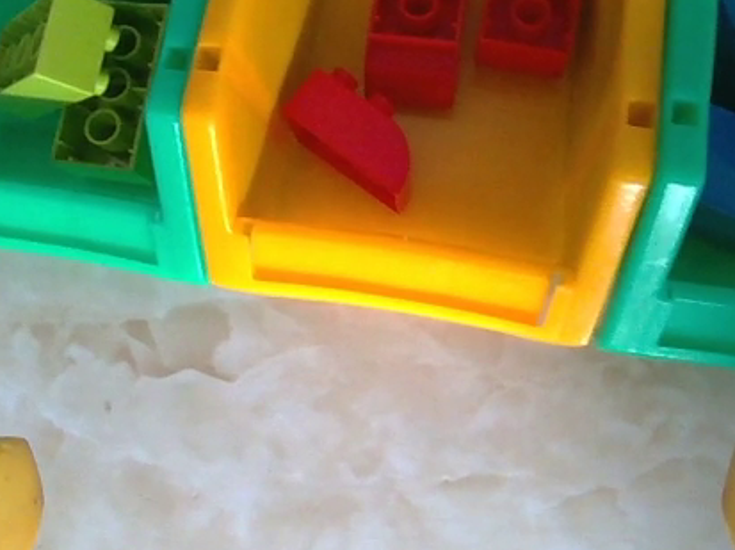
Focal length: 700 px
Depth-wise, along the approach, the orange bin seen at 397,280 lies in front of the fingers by 11 centimeters.
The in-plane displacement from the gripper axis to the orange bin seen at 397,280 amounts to 1 centimeter to the right and 4 centimeters down.
